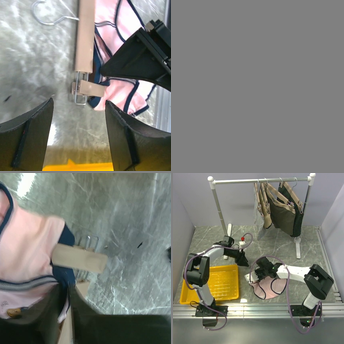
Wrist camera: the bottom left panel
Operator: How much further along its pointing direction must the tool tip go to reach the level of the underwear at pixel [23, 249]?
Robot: 17 mm.
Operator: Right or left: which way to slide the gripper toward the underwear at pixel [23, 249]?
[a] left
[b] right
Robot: a
